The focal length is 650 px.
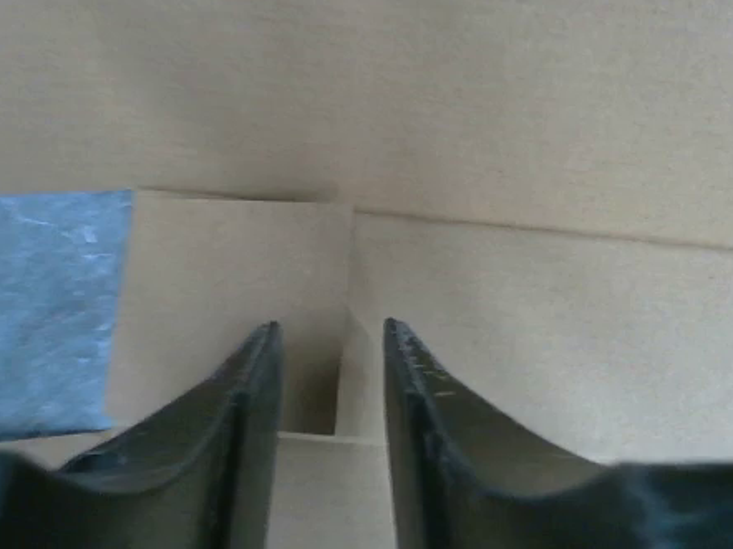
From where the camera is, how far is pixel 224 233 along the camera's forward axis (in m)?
0.163

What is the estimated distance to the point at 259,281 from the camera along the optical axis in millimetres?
162

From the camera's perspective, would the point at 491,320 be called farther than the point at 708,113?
Yes

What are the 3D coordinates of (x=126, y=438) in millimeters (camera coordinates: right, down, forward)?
(-31, 21, 83)

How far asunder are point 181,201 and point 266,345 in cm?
5.8

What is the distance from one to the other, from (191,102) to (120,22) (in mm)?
23

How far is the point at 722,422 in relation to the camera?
0.569 ft

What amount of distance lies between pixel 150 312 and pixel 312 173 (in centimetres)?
5.4

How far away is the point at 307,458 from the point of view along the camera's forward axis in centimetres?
15.9

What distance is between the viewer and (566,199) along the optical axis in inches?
6.69

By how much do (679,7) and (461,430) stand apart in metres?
0.101

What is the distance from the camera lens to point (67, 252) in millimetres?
163

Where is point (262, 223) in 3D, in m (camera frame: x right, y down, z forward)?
(-0.026, -0.013, 0.164)

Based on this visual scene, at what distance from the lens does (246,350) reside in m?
0.123

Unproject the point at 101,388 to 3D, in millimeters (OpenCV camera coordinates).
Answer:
(-65, 28, 158)

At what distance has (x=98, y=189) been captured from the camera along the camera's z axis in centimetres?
16.5

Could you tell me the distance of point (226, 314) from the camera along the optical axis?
16.1 cm

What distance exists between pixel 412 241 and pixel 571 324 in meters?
0.047

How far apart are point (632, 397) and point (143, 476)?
0.461ft

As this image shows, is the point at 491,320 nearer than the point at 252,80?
No
